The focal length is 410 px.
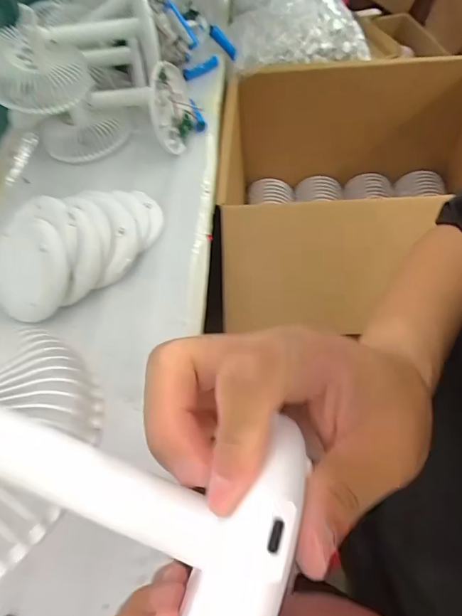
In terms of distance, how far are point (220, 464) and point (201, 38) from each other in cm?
80.2

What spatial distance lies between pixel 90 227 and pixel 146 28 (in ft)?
0.928

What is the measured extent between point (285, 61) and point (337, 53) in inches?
4.84

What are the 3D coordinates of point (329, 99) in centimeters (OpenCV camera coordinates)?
(18.1, -38.3, 75.9)

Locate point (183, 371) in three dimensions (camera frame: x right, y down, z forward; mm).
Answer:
(-16, 22, 143)

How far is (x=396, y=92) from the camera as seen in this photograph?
759 millimetres

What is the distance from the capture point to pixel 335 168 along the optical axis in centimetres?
91.2

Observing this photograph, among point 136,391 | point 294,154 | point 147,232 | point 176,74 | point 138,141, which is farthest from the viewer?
point 294,154

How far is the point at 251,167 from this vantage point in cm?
93.1

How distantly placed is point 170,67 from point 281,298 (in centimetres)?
33.5

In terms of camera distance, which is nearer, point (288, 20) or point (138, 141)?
point (138, 141)

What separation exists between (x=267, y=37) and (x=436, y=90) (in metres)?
0.325

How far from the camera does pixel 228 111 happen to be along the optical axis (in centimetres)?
81.4

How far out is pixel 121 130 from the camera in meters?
0.610

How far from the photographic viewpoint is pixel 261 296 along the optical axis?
584 mm

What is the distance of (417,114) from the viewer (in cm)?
79.9

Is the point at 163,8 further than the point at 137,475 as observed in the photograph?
Yes

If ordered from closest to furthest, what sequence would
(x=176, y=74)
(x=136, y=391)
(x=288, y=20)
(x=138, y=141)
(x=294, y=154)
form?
(x=136, y=391)
(x=176, y=74)
(x=138, y=141)
(x=288, y=20)
(x=294, y=154)

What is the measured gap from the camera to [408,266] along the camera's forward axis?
0.321 metres

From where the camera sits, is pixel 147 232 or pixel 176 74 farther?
pixel 176 74

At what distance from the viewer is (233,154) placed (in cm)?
89.8

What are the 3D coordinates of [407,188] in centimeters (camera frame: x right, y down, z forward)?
(39.9, -26.9, 93.2)

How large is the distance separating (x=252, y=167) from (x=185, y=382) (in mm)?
861
